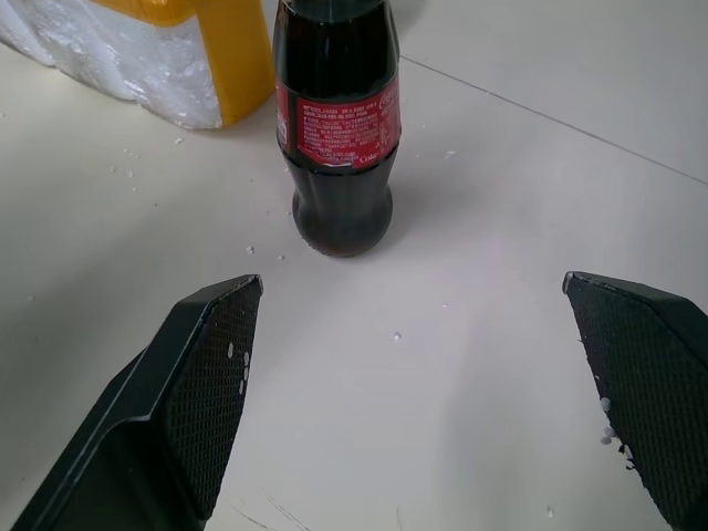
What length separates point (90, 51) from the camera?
259mm

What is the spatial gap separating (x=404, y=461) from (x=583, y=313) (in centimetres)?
13.9

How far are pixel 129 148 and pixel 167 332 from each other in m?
0.27

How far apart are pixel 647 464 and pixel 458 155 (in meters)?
0.25

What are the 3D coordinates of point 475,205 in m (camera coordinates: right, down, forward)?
(0.081, -0.038, 0.277)

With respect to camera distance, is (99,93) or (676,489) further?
(99,93)

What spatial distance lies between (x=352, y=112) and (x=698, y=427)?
137mm

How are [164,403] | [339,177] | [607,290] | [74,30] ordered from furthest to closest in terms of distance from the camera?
[74,30]
[339,177]
[607,290]
[164,403]

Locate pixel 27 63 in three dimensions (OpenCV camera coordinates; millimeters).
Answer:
(-242, -153, 326)

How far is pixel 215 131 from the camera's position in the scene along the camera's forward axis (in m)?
0.30

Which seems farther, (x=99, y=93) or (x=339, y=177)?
(x=99, y=93)

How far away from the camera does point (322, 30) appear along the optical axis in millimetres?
143

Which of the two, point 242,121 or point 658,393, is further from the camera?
point 242,121

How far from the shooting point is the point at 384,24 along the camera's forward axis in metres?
0.15

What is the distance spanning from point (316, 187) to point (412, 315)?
9.1 cm

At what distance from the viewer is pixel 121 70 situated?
256 millimetres

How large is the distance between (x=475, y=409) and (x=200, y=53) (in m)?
0.23

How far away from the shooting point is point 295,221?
252 millimetres

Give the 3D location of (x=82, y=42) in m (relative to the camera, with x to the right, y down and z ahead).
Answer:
(-0.158, -0.132, 0.256)

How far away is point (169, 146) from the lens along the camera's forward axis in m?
0.29

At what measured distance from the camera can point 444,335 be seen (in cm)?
23.4

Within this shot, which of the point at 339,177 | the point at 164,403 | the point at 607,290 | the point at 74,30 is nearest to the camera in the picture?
the point at 164,403

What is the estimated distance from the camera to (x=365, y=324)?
23.7cm
